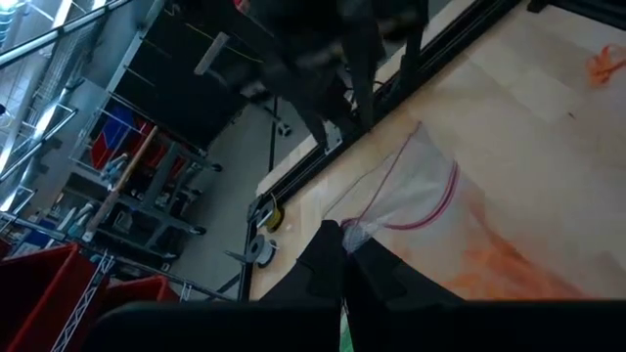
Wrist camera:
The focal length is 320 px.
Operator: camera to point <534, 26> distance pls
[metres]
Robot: 0.459 metres
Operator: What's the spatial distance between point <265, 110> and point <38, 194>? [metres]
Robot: 2.973 metres
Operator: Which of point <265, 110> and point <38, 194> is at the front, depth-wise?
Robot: point <265, 110>
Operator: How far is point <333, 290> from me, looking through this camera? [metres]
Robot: 0.062 metres
